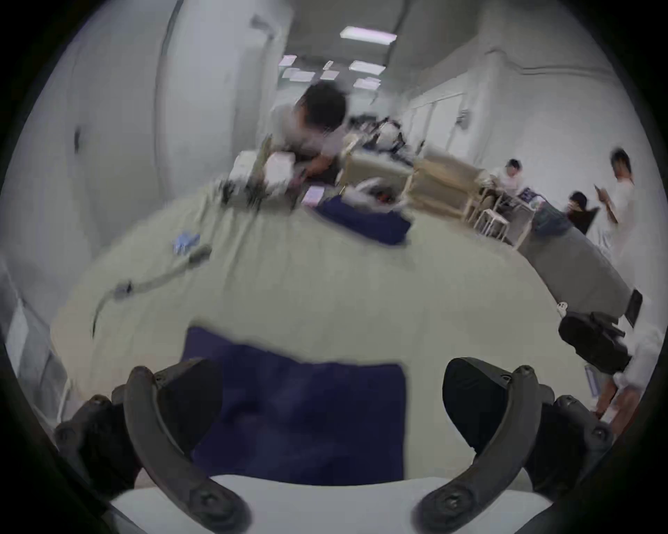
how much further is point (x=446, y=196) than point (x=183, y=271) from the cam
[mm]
about 797 mm
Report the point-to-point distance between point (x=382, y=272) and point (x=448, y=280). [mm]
about 221 mm
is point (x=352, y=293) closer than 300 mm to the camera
no
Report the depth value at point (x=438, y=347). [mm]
about 361 mm
